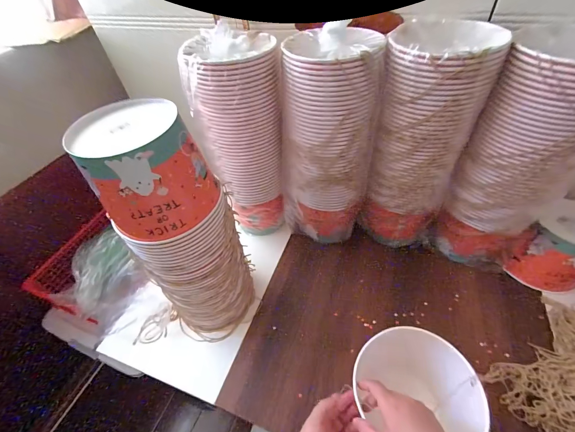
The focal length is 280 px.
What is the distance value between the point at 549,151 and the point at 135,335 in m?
0.79

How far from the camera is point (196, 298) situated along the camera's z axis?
0.48 m

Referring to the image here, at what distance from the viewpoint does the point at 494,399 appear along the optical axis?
18.17 inches

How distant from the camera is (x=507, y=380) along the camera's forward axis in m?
0.47

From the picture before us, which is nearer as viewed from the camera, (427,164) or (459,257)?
(427,164)

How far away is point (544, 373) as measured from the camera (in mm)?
463

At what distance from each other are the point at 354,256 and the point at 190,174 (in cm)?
44.9

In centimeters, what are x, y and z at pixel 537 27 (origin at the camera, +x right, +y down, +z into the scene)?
(35.9, -27.0, 39.7)

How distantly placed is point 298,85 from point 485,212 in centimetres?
40.8

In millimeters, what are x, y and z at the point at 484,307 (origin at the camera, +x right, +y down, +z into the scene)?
(413, 192, 577)

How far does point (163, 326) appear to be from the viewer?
585 millimetres

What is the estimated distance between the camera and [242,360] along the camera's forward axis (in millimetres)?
526

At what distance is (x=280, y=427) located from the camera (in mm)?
458

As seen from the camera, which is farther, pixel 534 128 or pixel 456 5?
pixel 456 5

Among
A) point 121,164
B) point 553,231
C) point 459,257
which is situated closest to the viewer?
point 121,164

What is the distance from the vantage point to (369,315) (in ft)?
1.89

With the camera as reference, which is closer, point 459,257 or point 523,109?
point 523,109

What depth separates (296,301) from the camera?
59.6 cm

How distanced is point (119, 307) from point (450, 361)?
64.0 centimetres

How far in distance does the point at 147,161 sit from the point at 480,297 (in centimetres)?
67.2

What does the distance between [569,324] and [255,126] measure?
68.4 cm

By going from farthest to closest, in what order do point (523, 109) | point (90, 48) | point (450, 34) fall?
point (90, 48), point (450, 34), point (523, 109)

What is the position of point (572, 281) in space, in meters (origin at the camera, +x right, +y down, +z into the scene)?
(0.548, 0.125, 0.531)
